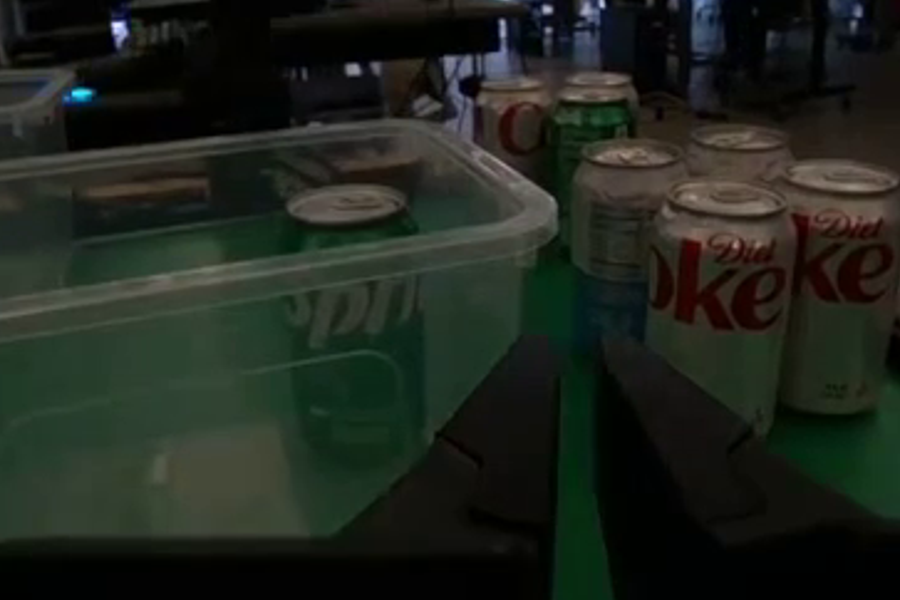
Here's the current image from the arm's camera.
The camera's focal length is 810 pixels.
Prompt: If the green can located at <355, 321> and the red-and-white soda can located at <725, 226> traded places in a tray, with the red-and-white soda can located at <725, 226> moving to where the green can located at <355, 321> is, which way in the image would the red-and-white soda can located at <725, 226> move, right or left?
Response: left

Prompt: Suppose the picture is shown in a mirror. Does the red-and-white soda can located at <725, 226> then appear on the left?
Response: yes

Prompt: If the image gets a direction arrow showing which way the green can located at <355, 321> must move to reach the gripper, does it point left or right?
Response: right

